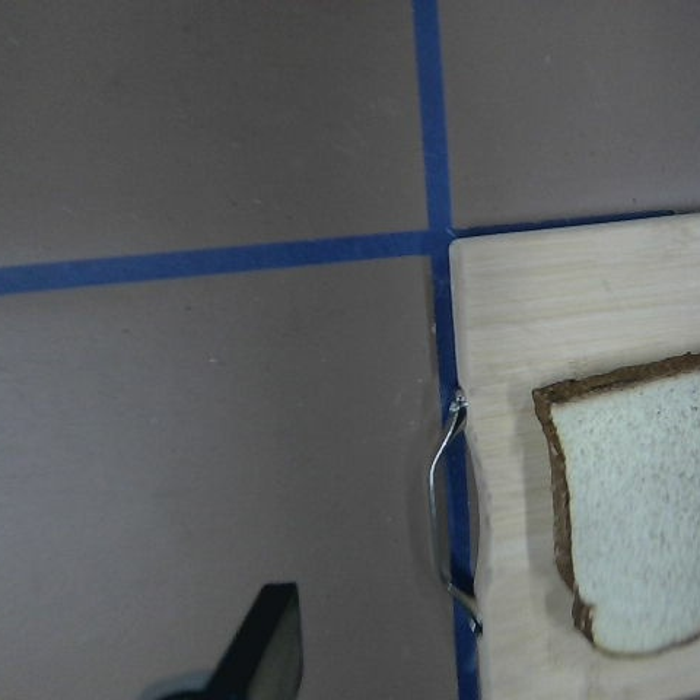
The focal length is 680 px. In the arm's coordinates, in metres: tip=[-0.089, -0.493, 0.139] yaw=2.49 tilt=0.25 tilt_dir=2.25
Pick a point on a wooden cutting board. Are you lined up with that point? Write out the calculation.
Wooden cutting board: at (566, 302)
Going straight down, the gripper lands at: (404, 435)
Error right in the picture ≈ 0.067 m
Error up in the picture ≈ 0.055 m
Picture right, in the arm's axes = (cos(yaw), sin(yaw)) = (cos(2.49), sin(2.49)) = (-0.795, 0.606)
Picture up, in the arm's axes = (-sin(yaw), cos(yaw)) = (-0.606, -0.795)
Move = error right × picture right + error up × picture up = 0.067 × (-0.795, 0.606) + 0.055 × (-0.606, -0.795) = (-0.087, -0.003) m
Goal = tip + move = (-0.089, -0.493) + (-0.087, -0.003) = (-0.176, -0.496) m
Distance to move = √((-0.087)² + (-0.003)²) = 0.087 m
Lined up (within 0.02 m)? 0.087 ≥ 0.02, so no
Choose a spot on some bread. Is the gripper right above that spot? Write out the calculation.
Bread: at (659, 445)
Going straight down, the gripper lands at: (404, 435)
Error right in the picture ≈ 0.109 m
Error up in the picture ≈ -0.009 m
Picture right, in the arm's axes = (cos(yaw), sin(yaw)) = (cos(2.49), sin(2.49)) = (-0.795, 0.606)
Picture up, in the arm's axes = (-sin(yaw), cos(yaw)) = (-0.606, -0.795)
Move = error right × picture right + error up × picture up = 0.109 × (-0.795, 0.606) + (-0.009) × (-0.606, -0.795) = (-0.081, 0.073) m
Goal = tip + move = (-0.089, -0.493) + (-0.081, 0.073) = (-0.170, -0.420) m
Distance to move = √((-0.081)² + 0.073²) = 0.109 m
Lined up (within 0.02 m)? 0.109 ≥ 0.02, so no
